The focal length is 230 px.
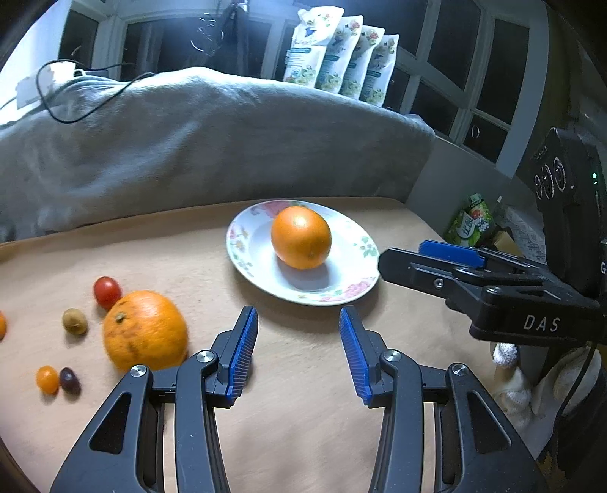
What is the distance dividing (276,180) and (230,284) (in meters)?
0.166

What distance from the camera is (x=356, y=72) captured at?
408mm

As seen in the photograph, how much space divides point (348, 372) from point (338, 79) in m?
0.537

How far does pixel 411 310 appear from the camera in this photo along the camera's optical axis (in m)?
0.255

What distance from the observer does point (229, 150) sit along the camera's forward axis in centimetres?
25.6

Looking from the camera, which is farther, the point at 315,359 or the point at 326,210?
the point at 326,210

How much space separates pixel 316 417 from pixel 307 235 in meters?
0.166

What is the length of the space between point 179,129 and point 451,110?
196.2cm

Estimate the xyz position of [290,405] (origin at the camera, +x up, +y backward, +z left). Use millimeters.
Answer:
(-120, -155, 7)

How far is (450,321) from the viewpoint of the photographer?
0.816 ft

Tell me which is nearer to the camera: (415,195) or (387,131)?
(387,131)

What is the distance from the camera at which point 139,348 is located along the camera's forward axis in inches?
4.65

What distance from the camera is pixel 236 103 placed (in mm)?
223

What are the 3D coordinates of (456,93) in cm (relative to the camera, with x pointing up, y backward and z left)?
(118.4, -113.7, -117.7)

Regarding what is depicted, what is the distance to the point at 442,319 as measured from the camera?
250 mm

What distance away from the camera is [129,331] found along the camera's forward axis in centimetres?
12.0

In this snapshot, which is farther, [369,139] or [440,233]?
[440,233]

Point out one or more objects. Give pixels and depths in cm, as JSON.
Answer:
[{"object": "tan blanket-covered tabletop", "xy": [304, 417], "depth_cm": 14.8}, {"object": "red cherry tomato", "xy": [107, 291], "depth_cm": 16.4}]
